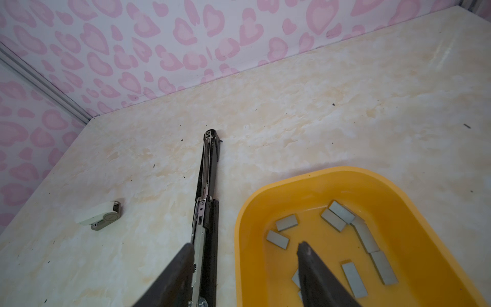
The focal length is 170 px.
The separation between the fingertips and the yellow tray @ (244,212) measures 9.7 cm.
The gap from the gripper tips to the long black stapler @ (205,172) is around 21.1 cm.
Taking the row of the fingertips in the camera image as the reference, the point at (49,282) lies below it.
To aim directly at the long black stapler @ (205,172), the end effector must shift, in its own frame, down.
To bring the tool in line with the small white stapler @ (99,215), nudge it left.
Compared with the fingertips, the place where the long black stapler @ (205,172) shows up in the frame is higher.
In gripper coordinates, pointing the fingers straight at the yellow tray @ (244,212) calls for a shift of 0.2 cm to the right and 5.3 cm down.
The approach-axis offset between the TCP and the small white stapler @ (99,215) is 17.4 cm.
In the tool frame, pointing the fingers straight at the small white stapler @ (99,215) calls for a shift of 26.1 cm to the left and 14.7 cm down.
